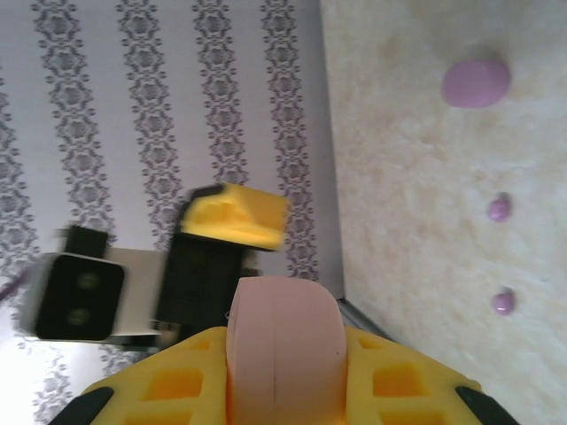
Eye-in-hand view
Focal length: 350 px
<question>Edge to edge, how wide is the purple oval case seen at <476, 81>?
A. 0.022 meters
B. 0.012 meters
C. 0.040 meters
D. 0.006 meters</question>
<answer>C.</answer>
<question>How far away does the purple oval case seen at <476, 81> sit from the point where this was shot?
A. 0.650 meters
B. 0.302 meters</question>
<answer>B.</answer>
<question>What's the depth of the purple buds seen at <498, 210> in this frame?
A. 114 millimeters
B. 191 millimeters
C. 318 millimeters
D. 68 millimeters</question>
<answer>C.</answer>
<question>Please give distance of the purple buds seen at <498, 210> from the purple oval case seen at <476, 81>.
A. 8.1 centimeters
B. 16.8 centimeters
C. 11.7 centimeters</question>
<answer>C.</answer>
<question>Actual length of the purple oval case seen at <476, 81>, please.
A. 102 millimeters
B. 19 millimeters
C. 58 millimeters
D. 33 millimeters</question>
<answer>C.</answer>
